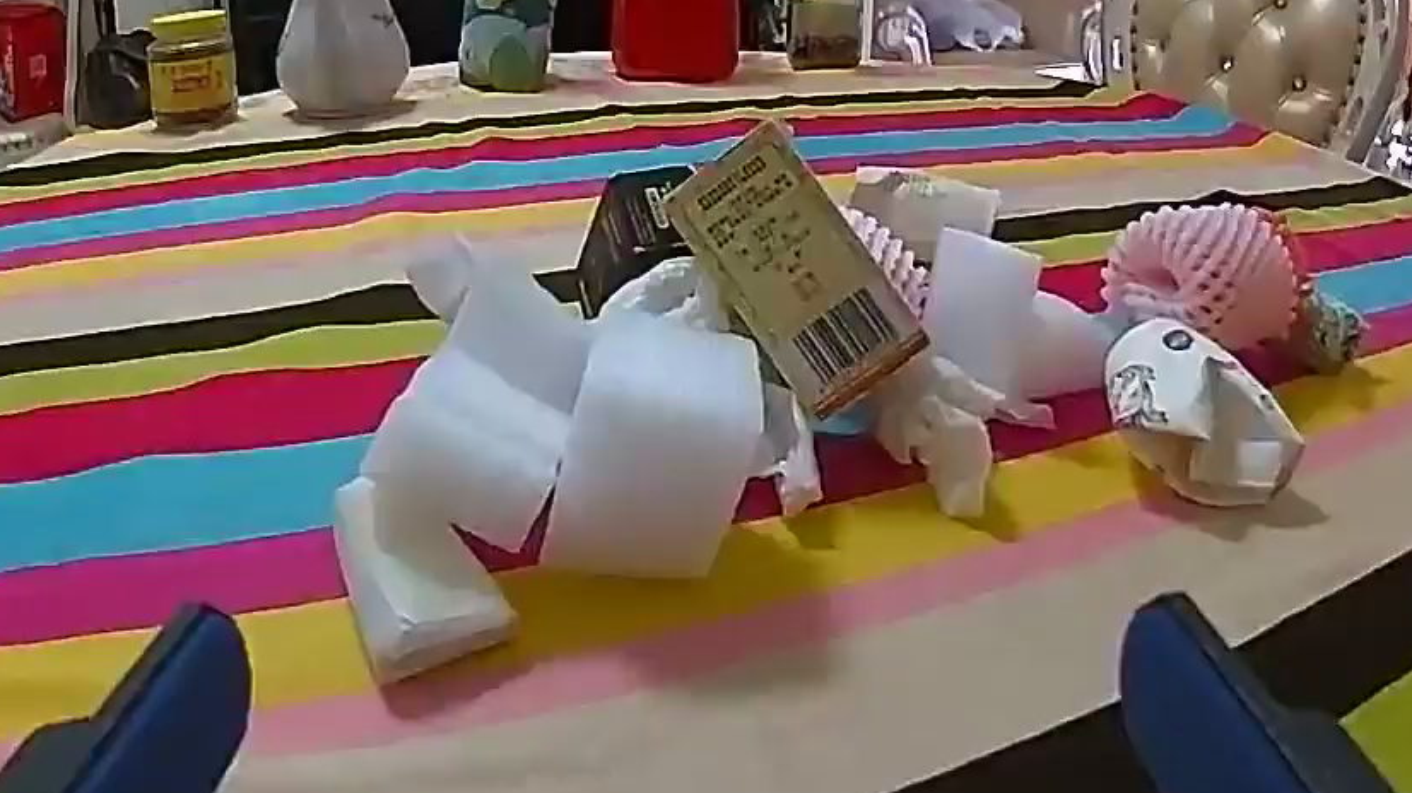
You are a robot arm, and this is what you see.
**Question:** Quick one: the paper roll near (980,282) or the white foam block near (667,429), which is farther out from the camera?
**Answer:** The paper roll is further away.

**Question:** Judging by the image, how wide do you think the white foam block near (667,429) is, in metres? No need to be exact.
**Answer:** 0.05 m or so.

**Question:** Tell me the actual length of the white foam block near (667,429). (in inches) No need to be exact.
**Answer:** It measures roughly 3 in.

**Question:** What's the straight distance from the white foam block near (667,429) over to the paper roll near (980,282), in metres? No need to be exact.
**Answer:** Around 0.18 m.

